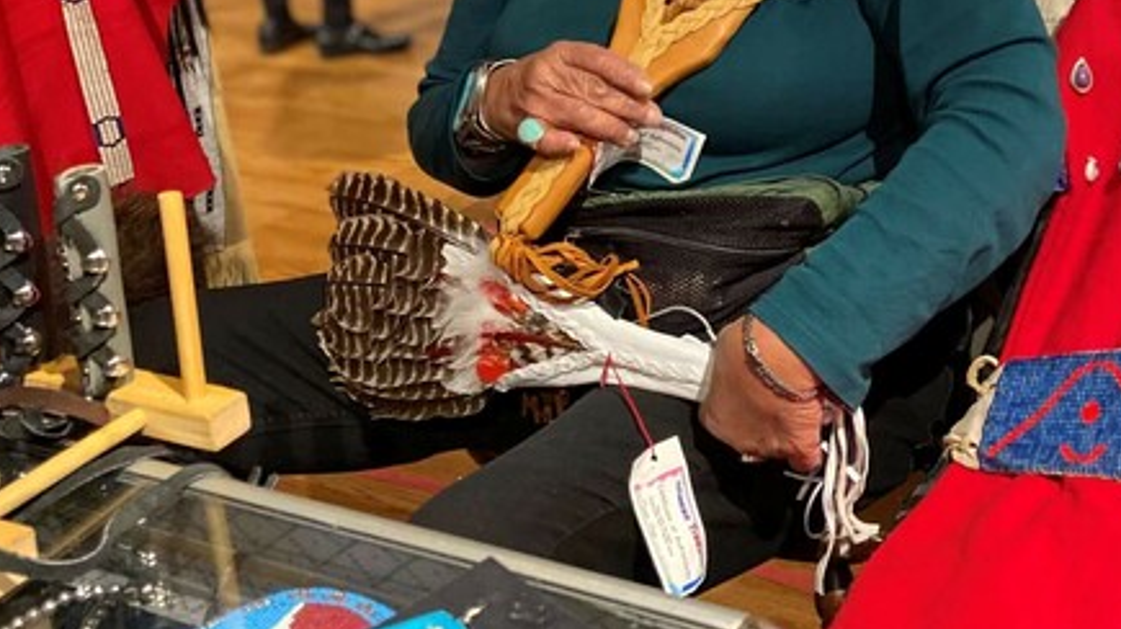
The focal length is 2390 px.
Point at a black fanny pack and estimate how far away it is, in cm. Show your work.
Location: (709, 238)
Opposite edges: (560, 238), (862, 199)
Apparent size = sqrt((862 - 560)**2 + (238 - 199)**2) = 305 px
True size ~ 23.0 cm
Depth = focal length * true size / apparent size = 2390 * 23.0 / 305 = 180.2 cm
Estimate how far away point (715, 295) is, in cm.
180.3
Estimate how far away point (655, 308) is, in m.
1.804
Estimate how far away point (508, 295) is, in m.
1.820
